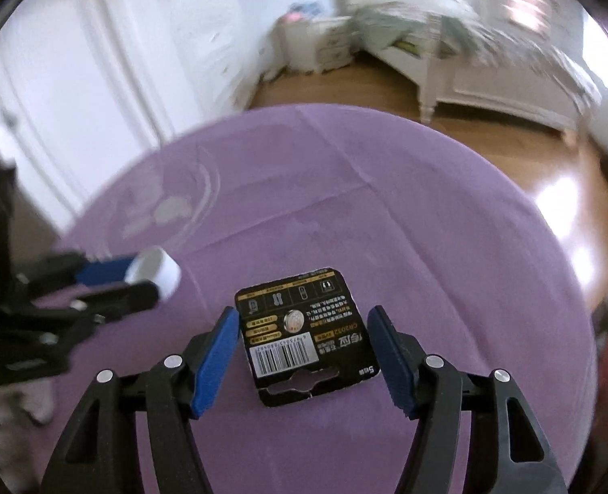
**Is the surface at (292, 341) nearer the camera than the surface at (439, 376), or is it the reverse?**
Between the surface at (292, 341) and the surface at (439, 376), the one that comes first in depth is the surface at (439, 376).

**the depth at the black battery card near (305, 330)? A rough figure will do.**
The black battery card near (305, 330) sits 0.11m from the camera.

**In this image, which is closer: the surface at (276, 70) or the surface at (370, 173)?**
From the camera's viewpoint, the closer of the surface at (276, 70) and the surface at (370, 173) is the surface at (370, 173).

